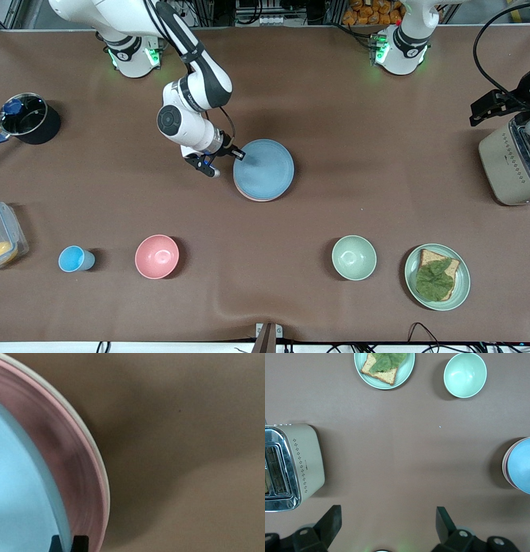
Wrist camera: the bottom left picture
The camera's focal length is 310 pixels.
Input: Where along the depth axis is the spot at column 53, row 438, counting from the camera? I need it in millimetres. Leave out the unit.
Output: 175
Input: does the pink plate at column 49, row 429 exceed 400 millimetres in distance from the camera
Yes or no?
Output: No.
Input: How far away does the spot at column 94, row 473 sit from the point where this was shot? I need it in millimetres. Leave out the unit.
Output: 177
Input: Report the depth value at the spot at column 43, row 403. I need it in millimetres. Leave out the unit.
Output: 165
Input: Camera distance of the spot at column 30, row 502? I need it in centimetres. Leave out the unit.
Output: 16.6
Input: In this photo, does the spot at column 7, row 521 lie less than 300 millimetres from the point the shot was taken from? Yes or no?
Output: Yes.
